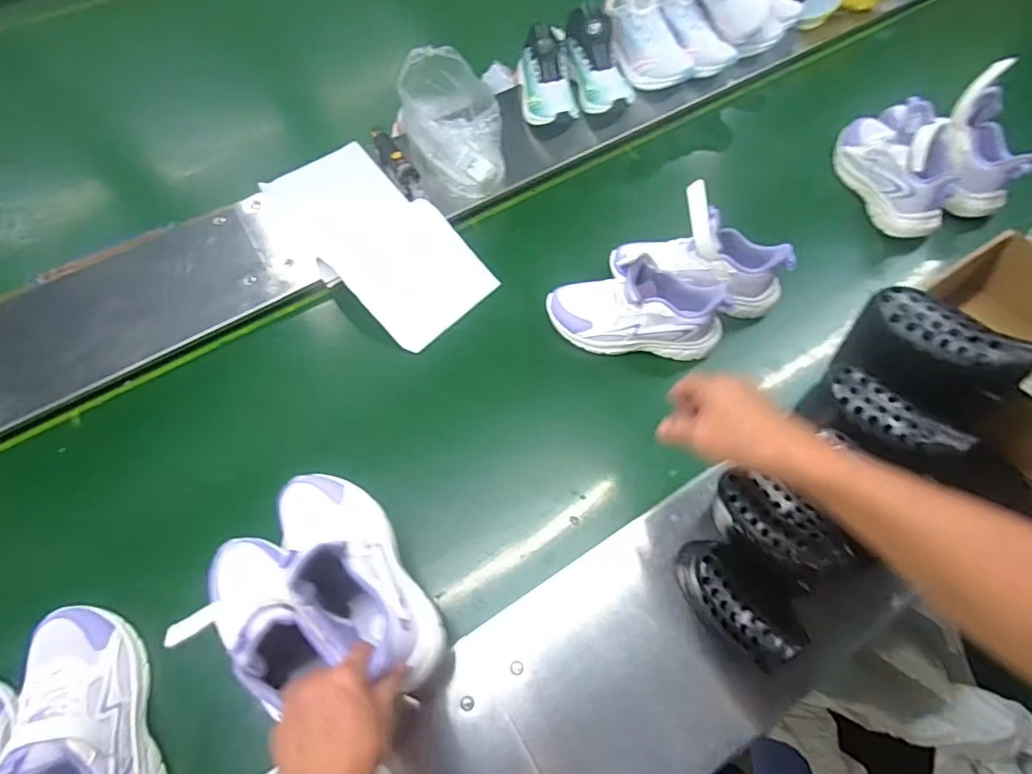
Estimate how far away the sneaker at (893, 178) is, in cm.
88.1
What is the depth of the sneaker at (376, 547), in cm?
53.6
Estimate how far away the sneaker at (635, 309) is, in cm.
75.0
